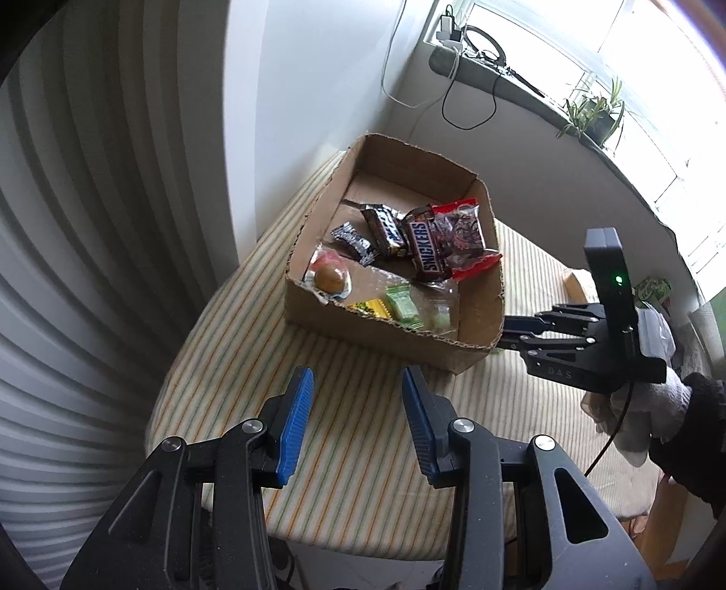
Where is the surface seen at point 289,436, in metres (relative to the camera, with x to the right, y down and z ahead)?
(-0.020, 0.042, 0.077)

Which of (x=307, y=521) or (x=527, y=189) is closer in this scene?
(x=307, y=521)

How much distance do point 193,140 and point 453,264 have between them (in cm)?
24.1

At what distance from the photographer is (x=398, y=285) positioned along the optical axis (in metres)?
0.256

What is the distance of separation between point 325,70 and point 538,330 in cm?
31.8

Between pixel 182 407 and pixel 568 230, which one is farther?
pixel 568 230

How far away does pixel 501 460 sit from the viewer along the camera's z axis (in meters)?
0.064

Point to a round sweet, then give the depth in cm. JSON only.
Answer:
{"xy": [329, 277], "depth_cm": 23.0}

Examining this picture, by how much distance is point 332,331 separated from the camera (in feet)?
0.688

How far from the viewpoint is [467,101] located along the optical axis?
52.7cm

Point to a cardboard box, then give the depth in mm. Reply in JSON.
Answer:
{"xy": [472, 359], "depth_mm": 193}

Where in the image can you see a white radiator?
[91, 227]

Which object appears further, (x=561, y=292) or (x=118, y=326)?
(x=561, y=292)

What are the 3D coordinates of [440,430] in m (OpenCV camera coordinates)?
(0.026, 0.040, 0.076)

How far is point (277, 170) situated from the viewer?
23.9 centimetres

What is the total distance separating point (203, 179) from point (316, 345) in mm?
156

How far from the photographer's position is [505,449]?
0.222 feet

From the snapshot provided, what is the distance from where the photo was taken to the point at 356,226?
0.951ft

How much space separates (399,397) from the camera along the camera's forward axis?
0.213m

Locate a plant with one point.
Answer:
(595, 114)

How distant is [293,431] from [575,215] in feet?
3.018
